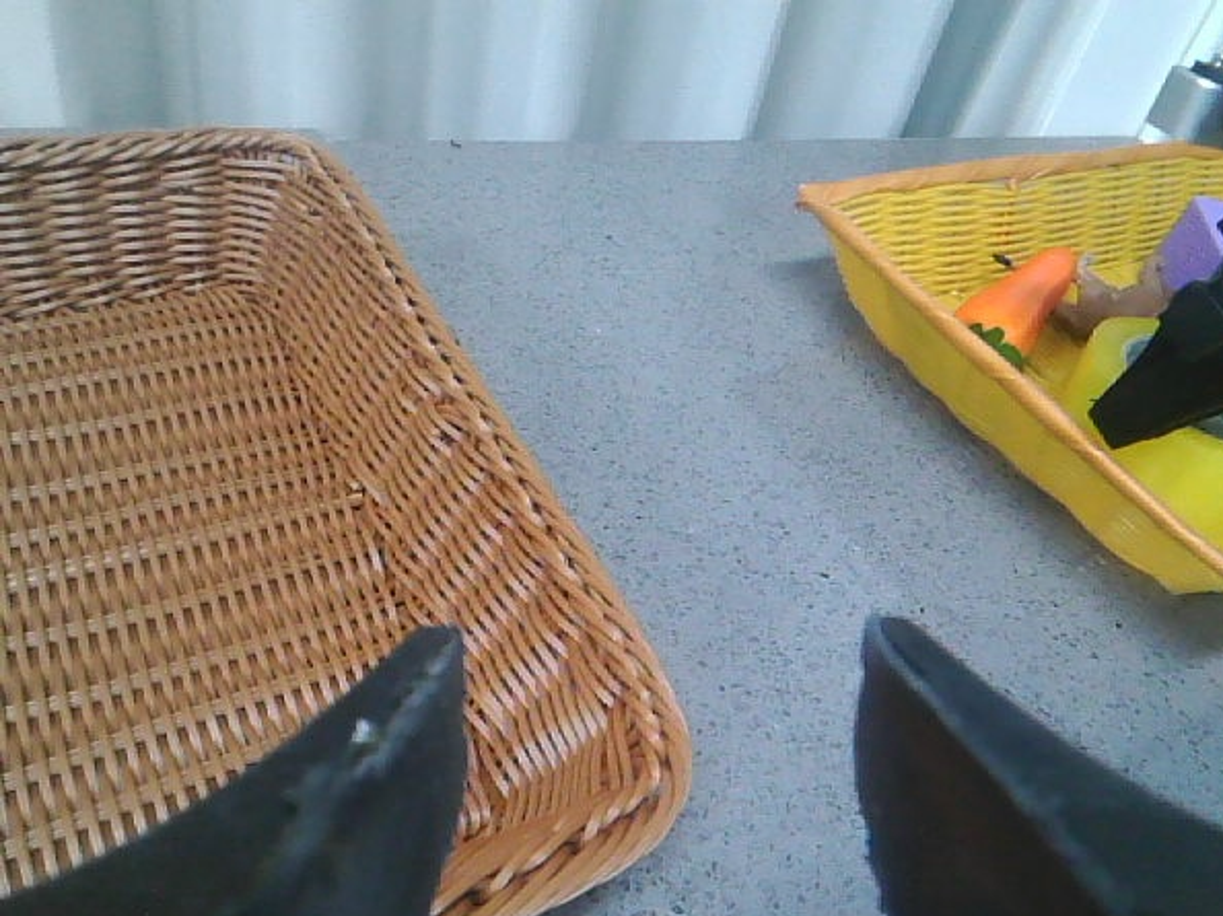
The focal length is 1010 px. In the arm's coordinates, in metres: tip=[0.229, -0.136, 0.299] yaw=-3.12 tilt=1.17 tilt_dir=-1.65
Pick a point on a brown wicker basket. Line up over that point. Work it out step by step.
Brown wicker basket: pixel (206, 495)
Where the gripper would land: below the image
Gap right in the image ≈ -0.108 m
Gap up in the image ≈ 0.172 m
Image right, in the arm's axes = (cos(yaw), sin(yaw)) = (cos(-3.12), sin(-3.12)) = (-1.000, -0.022)
Image up, in the arm's axes = (-sin(yaw), cos(yaw)) = (0.022, -1.000)
Move = gap right × image right + gap up × image up = -0.108 × (-1.000, -0.022) + 0.172 × (0.022, -1.000) = (0.112, -0.170) m
New position = tip + move = (0.229, -0.136) + (0.112, -0.170) = (0.341, -0.306) m
Distance to move = √(0.112² + (-0.170)²) = 0.204 m
Lined up to begin with (within 0.02 m)? 0.204 ≥ 0.02, so no
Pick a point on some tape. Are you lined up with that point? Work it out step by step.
Tape: pixel (1217, 470)
Where the gripper would land: below the image
Gap right in the image ≈ 0.266 m
Gap up in the image ≈ 0.232 m
Image right, in the arm's axes = (cos(yaw), sin(yaw)) = (cos(-3.12), sin(-3.12)) = (-1.000, -0.022)
Image up, in the arm's axes = (-sin(yaw), cos(yaw)) = (0.022, -1.000)
Move = gap right × image right + gap up × image up = 0.266 × (-1.000, -0.022) + 0.232 × (0.022, -1.000) = (-0.261, -0.238) m
New position = tip + move = (0.229, -0.136) + (-0.261, -0.238) = (-0.032, -0.374) m
Distance to move = √((-0.261)² + (-0.238)²) = 0.353 m
Lined up (within 0.02 m)? 0.353 ≥ 0.02, so no
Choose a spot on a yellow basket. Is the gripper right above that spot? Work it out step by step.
Yellow basket: pixel (966, 392)
Where the gripper would land: below the image
Gap right in the image ≈ 0.178 m
Gap up in the image ≈ 0.279 m
Image right, in the arm's axes = (cos(yaw), sin(yaw)) = (cos(-3.12), sin(-3.12)) = (-1.000, -0.022)
Image up, in the arm's axes = (-sin(yaw), cos(yaw)) = (0.022, -1.000)
Move = gap right × image right + gap up × image up = 0.178 × (-1.000, -0.022) + 0.279 × (0.022, -1.000) = (-0.172, -0.283) m
New position = tip + move = (0.229, -0.136) + (-0.172, -0.283) = (0.057, -0.419) m
Distance to move = √((-0.172)² + (-0.283)²) = 0.331 m
Lined up (within 0.02 m)? 0.331 ≥ 0.02, so no
